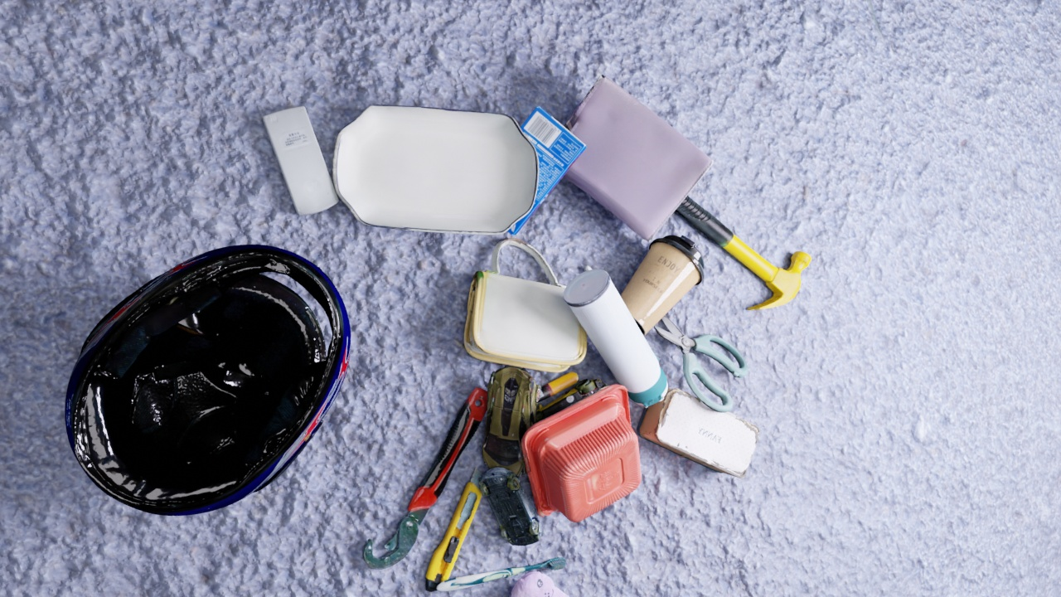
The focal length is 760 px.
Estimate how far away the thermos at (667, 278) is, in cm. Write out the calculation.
Edge pixels: (628, 308), (695, 244)
True size parallel to the image plane ~ 13.3 cm
Apparent size = sqrt((695 - 628)**2 + (308 - 244)**2) = 93 px
Distance from the camera = focal length * true size / apparent size = 760 * 13.3 / 93 = 108.7 cm
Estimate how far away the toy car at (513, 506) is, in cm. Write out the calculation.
Edge pixels: (494, 467), (527, 545)
True size parallel to the image plane ~ 11.5 cm
Apparent size = sqrt((527 - 494)**2 + (545 - 467)**2) = 85 px
Distance from the camera = focal length * true size / apparent size = 760 * 11.5 / 85 = 102.8 cm
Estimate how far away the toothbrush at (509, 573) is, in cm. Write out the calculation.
Edge pixels: (436, 587), (565, 561)
True size parallel to the image plane ~ 18.0 cm
Apparent size = sqrt((565 - 436)**2 + (587 - 561)**2) = 132 px
Distance from the camera = focal length * true size / apparent size = 760 * 18.0 / 132 = 103.6 cm
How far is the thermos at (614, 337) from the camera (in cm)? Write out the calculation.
Edge pixels: (579, 274), (661, 400)
True size parallel to the image plane ~ 20.8 cm
Apparent size = sqrt((661 - 579)**2 + (400 - 274)**2) = 150 px
Distance from the camera = focal length * true size / apparent size = 760 * 20.8 / 150 = 105.4 cm
